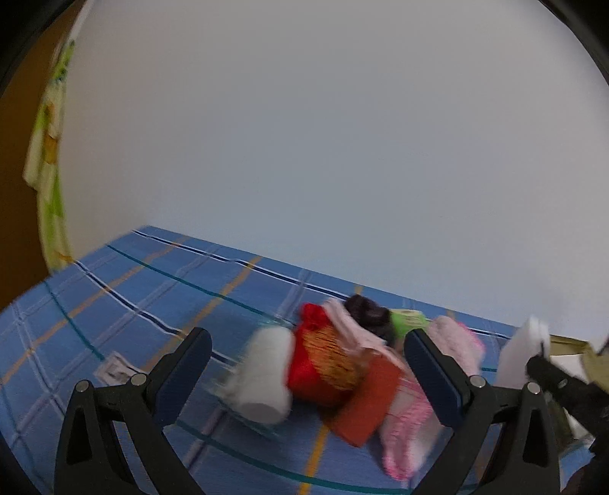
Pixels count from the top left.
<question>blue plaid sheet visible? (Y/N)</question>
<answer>Y</answer>
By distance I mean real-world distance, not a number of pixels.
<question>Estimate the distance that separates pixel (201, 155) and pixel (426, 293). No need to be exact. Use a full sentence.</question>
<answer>The distance from pixel (201, 155) to pixel (426, 293) is 407 mm.</answer>
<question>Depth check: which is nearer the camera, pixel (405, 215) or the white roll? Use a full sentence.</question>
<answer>Comparing pixel (405, 215) and the white roll, the smaller distance from the camera belongs to the white roll.</answer>
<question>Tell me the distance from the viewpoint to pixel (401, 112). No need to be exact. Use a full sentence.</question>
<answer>The camera sees pixel (401, 112) at a depth of 222 mm.</answer>
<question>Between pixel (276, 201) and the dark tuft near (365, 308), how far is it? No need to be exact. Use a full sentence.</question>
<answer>The dark tuft near (365, 308) and pixel (276, 201) sit about 192 mm from each other.</answer>
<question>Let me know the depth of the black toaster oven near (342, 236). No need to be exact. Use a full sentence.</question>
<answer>I can't spot any black toaster oven.</answer>
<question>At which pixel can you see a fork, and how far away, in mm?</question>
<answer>I can't answer that: there isn't a fork in the photo.</answer>
